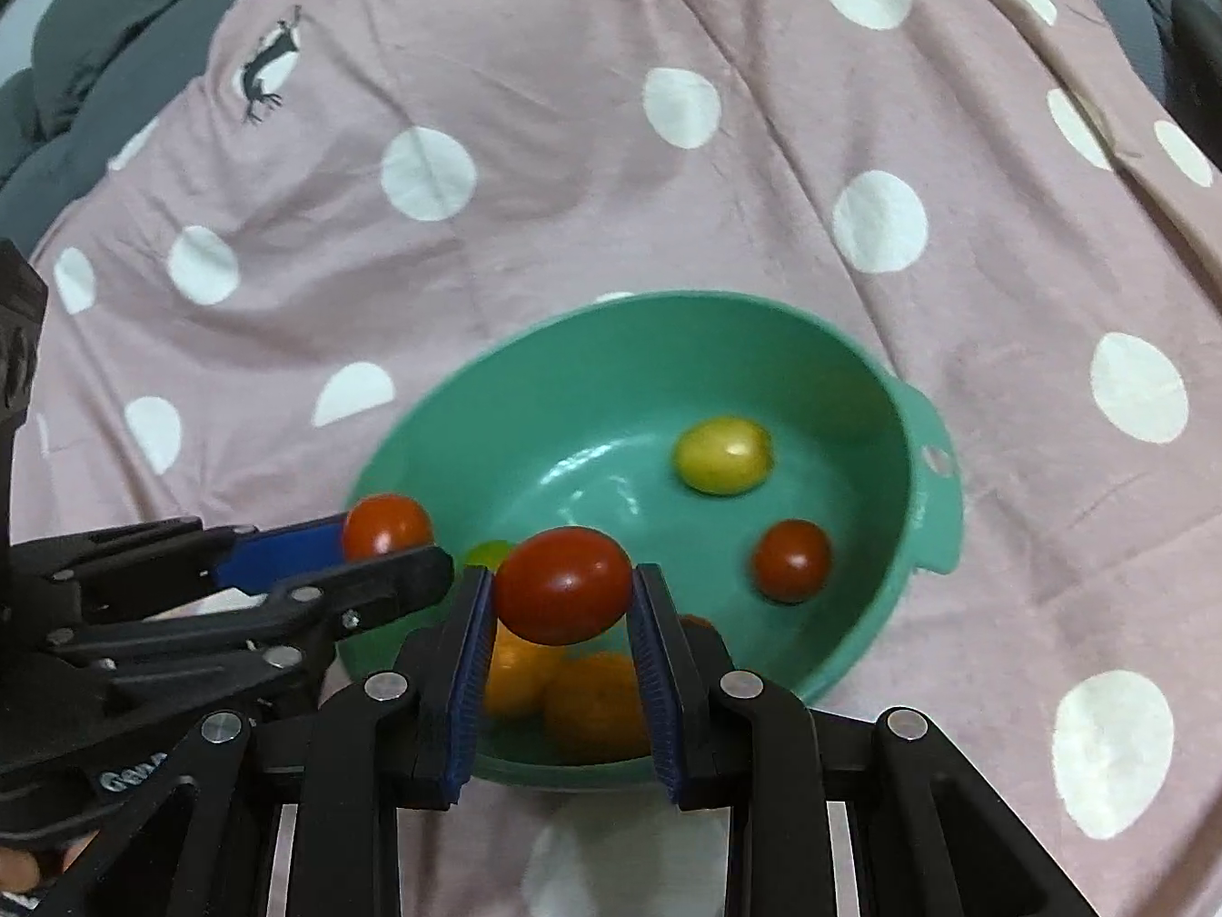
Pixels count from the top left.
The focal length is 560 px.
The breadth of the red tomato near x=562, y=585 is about 3 cm.
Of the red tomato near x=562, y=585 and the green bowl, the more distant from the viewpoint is the green bowl.
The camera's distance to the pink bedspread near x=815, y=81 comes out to 30 cm.
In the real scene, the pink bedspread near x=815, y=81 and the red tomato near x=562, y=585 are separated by 38 cm, point to point.
